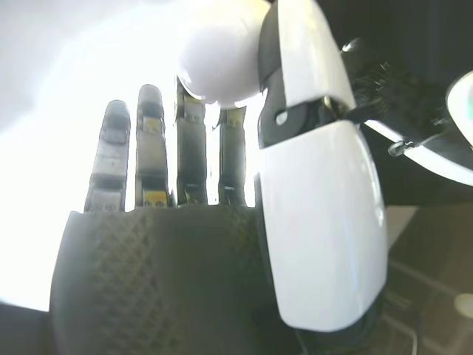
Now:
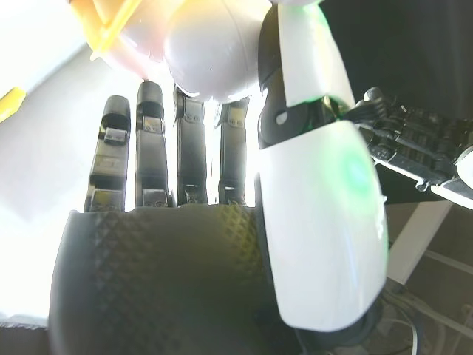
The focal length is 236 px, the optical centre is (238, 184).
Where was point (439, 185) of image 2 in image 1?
[416, 145]
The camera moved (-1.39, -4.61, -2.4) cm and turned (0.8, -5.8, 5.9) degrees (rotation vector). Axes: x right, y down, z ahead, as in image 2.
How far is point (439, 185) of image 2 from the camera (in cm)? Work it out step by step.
Same point in image 1: (416, 145)
Lens distortion: too large to triangulate
Estimated depth ≈ 19.8 cm
